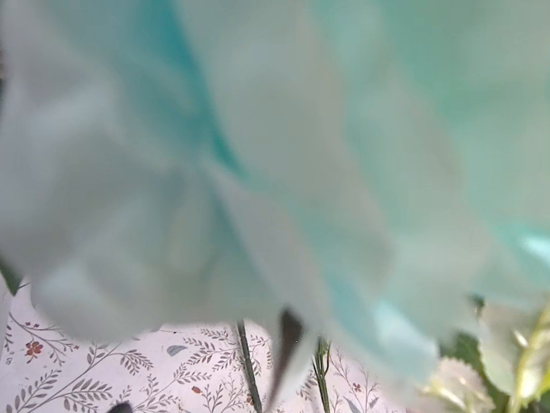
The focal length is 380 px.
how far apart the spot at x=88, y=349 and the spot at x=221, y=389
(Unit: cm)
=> 14 centimetres
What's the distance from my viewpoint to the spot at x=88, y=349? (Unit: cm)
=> 40 centimetres
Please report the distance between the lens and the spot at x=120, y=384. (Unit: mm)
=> 383 millimetres
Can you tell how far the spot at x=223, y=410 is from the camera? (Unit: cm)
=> 41 centimetres
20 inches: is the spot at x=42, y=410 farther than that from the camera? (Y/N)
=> N
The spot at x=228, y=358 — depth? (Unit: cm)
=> 46 centimetres
